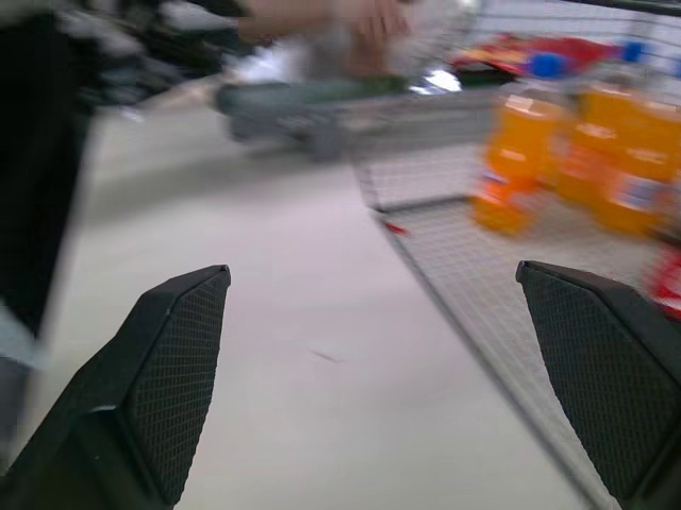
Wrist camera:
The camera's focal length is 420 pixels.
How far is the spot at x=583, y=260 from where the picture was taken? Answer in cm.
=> 37.8 centimetres
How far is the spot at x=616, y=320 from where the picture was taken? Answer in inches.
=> 2.7 inches
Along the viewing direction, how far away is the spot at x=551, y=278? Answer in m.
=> 0.087 metres
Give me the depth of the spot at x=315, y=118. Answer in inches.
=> 19.0 inches
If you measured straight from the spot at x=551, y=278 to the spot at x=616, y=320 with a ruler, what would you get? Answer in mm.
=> 19 millimetres
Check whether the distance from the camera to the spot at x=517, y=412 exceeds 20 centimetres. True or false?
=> true
